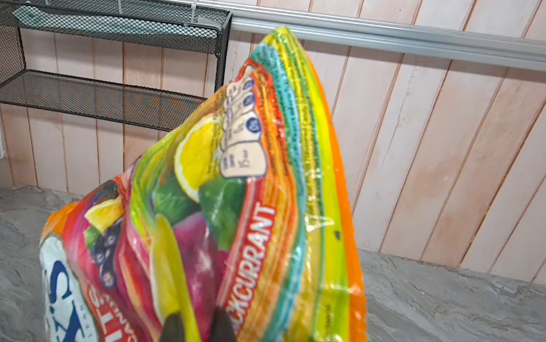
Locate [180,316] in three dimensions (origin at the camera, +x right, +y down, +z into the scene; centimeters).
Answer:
(-2.3, 3.2, 8.7)

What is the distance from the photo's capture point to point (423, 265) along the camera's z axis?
736 mm

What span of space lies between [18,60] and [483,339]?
815 mm

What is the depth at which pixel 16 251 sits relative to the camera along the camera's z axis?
53.5 centimetres

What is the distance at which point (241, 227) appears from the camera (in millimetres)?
96

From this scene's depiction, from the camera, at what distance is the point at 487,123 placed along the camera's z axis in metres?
0.618

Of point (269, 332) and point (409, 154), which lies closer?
point (269, 332)

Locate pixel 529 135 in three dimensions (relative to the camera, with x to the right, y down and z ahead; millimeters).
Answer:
(370, -56, 631)

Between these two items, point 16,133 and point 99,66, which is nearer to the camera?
point 99,66

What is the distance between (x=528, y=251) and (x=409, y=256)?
0.184 meters

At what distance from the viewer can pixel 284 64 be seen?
0.400 feet

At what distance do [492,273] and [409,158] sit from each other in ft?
0.890

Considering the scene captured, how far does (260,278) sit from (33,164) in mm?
717

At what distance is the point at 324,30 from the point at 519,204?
1.431 ft

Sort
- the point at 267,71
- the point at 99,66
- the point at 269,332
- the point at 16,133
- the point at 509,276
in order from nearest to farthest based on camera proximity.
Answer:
the point at 269,332, the point at 267,71, the point at 99,66, the point at 16,133, the point at 509,276

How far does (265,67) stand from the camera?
123 millimetres

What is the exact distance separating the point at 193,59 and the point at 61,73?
236 millimetres

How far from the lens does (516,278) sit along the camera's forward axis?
76.5 cm

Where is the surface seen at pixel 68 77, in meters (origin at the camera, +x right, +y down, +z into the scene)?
(-0.323, -0.137, 0.495)

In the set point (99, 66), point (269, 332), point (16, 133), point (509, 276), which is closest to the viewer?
point (269, 332)

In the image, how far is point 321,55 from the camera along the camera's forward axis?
21.83 inches

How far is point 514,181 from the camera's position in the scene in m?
0.670

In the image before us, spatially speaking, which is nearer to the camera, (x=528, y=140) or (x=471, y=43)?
(x=471, y=43)
